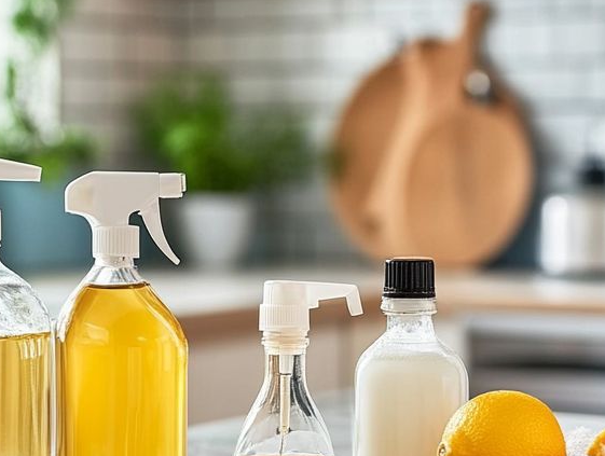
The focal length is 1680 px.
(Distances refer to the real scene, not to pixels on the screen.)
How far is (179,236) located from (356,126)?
54cm

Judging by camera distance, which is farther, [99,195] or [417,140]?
[417,140]

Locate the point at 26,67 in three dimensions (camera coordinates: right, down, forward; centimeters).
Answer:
(-63, -37, 388)

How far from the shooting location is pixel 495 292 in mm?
3356

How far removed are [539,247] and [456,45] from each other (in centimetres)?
52

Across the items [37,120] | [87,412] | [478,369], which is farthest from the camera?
[37,120]

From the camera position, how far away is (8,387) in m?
1.18

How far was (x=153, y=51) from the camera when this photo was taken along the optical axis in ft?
14.2

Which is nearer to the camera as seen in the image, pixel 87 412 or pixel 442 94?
pixel 87 412

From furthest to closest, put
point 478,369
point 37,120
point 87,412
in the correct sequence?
point 37,120, point 478,369, point 87,412

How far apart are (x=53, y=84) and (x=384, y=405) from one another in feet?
9.59

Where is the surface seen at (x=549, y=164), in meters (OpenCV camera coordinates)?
(0.58, -0.15, 3.95)

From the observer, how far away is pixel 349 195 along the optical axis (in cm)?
415

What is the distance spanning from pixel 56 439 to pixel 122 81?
10.0 feet

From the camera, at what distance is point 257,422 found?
1168 millimetres

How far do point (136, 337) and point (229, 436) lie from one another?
0.56 meters

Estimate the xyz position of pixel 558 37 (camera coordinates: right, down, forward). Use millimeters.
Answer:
(600, -448, 3912)

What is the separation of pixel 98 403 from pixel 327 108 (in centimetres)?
310

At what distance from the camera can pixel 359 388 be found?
3.95ft

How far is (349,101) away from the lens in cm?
412

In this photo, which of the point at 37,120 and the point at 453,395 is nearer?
the point at 453,395

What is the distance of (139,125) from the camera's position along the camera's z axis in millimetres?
4261

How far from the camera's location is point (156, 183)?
1204mm
